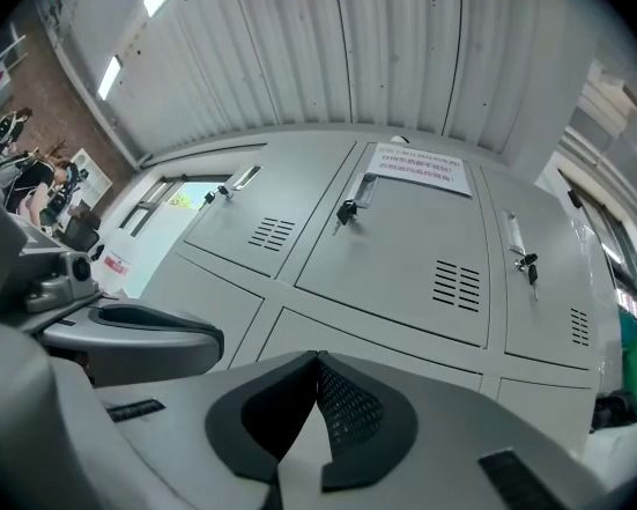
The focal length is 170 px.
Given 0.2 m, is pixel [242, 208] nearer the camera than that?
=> No
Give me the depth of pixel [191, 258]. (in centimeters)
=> 29.2 cm
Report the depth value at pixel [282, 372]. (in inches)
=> 2.8 in
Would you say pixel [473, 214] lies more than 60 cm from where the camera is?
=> No
